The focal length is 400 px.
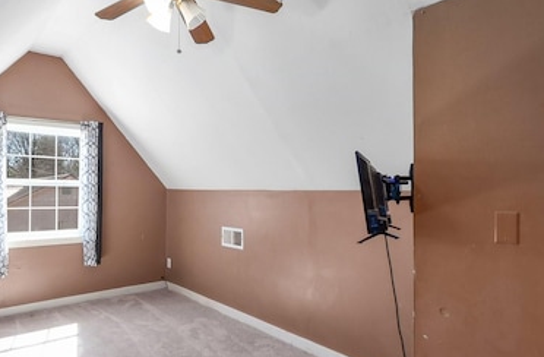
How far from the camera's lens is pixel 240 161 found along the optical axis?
3641mm

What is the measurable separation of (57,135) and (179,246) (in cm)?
191

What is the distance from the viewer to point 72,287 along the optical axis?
4.20 metres

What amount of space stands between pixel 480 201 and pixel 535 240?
229mm

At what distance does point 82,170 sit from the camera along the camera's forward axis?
432 centimetres

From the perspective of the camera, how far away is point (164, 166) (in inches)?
184

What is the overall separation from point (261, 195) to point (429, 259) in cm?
218

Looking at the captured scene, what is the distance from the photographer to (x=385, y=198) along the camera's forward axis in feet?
6.47

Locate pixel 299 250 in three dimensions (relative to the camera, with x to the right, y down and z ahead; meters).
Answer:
(0.21, 0.63, 3.48)

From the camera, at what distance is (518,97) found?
1636mm

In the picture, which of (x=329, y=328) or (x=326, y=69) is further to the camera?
(x=329, y=328)

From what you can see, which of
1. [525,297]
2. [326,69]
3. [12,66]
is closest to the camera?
[525,297]

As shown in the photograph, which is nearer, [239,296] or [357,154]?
[357,154]

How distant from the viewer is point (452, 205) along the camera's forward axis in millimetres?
1778

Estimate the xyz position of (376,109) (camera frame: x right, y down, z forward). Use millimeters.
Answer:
(569, -383, 2419)

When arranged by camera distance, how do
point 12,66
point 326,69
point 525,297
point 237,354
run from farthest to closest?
point 12,66, point 237,354, point 326,69, point 525,297

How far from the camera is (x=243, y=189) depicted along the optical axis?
4.01 meters

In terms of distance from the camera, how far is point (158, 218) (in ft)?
16.5

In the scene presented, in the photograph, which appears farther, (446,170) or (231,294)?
(231,294)

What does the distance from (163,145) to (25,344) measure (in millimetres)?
2310

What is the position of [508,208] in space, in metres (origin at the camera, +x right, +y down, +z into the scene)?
(0.86, 0.12, 1.63)

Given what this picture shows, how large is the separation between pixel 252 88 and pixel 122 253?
292cm

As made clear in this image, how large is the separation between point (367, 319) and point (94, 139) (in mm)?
3353
